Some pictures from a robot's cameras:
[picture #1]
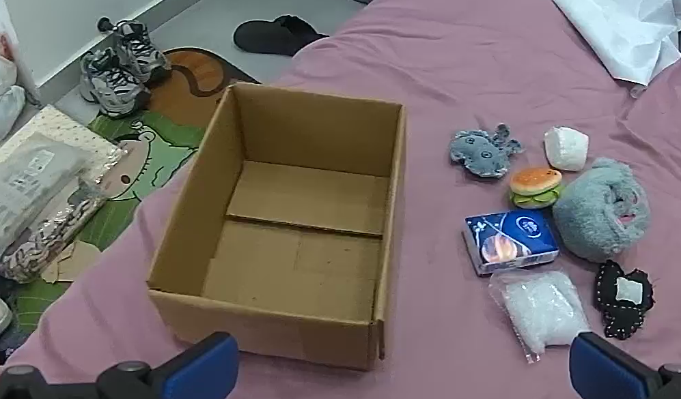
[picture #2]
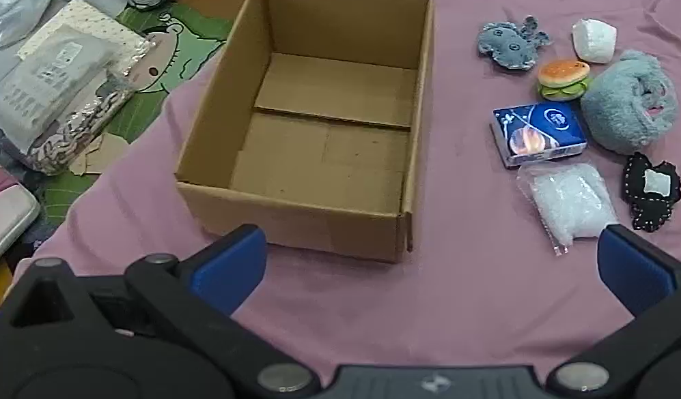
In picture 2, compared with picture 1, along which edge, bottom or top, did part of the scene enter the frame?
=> bottom
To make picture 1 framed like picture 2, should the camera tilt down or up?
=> down
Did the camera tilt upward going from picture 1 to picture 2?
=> no
